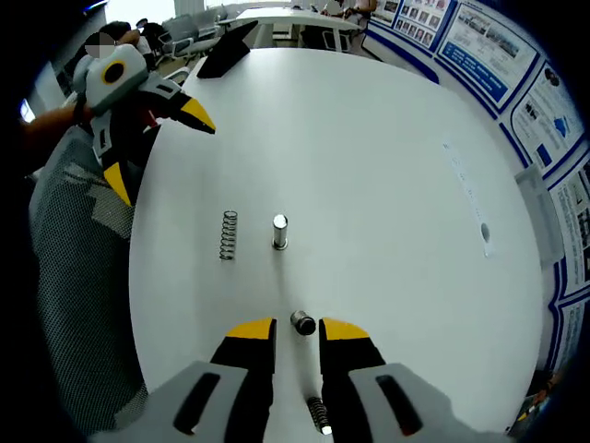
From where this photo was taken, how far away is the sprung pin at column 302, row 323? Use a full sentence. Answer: The estimated depth of the sprung pin at column 302, row 323 from the camera is 12.7 centimetres.
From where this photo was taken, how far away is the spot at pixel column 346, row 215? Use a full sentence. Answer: The estimated depth of the spot at pixel column 346, row 215 from the camera is 22.7 centimetres.
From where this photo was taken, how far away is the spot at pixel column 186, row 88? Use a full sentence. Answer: The estimated depth of the spot at pixel column 186, row 88 from the camera is 30.4 centimetres.
